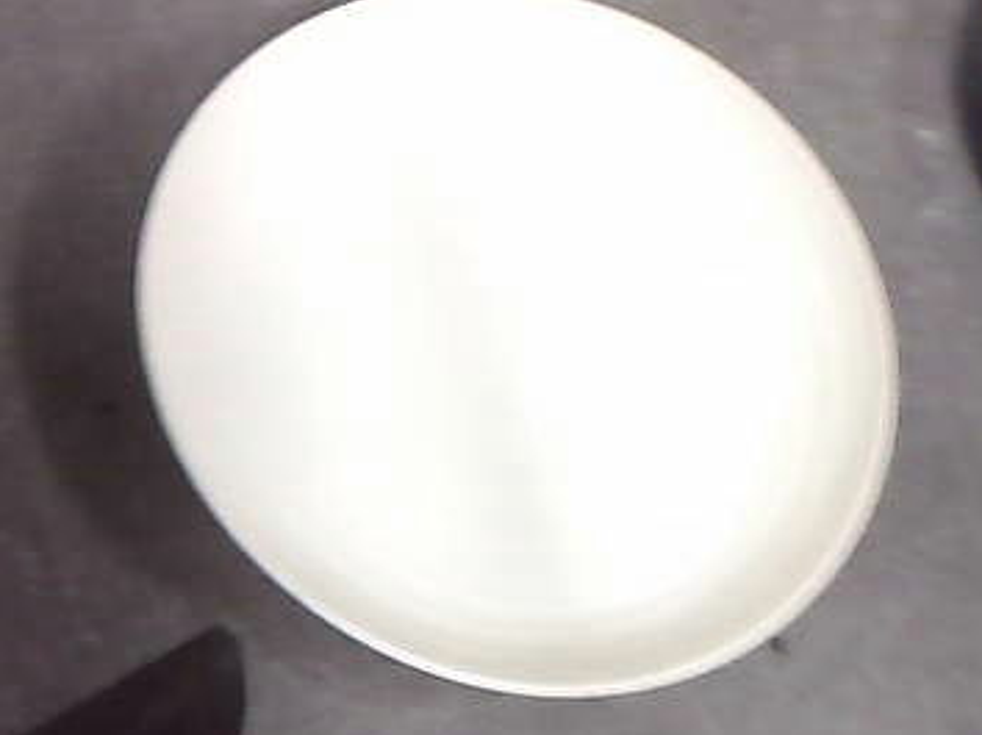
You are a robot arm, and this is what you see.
The arm's lateral step to align the jaws with the white plate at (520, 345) is 46 mm to the left.
